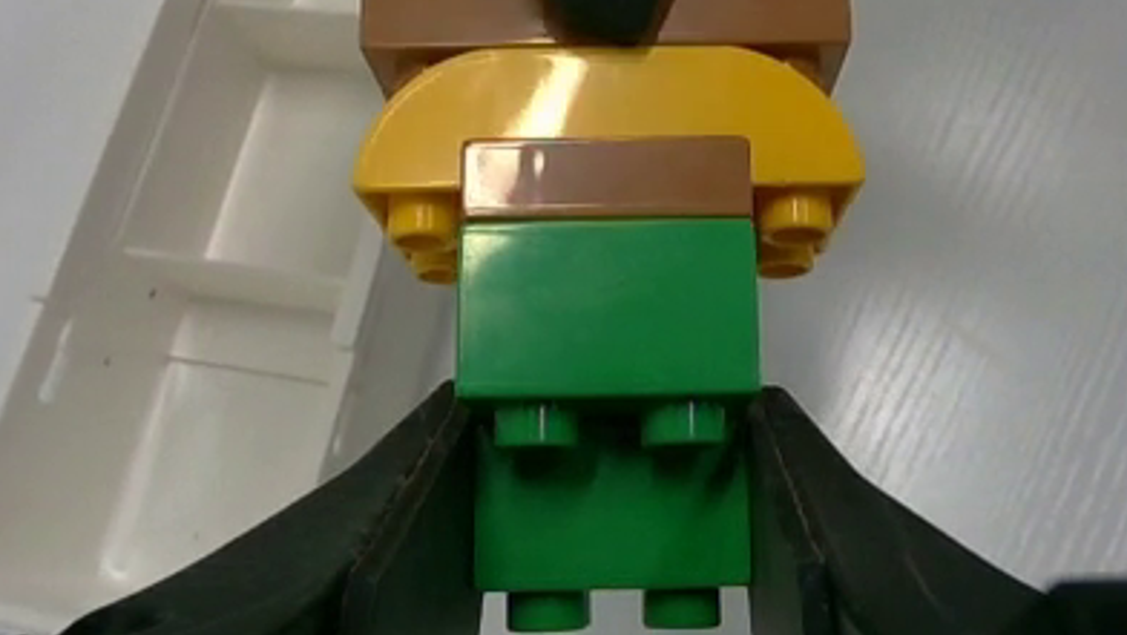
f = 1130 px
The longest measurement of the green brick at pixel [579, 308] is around 33 mm.
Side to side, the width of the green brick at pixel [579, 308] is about 20 mm.
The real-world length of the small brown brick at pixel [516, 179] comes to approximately 33 mm.
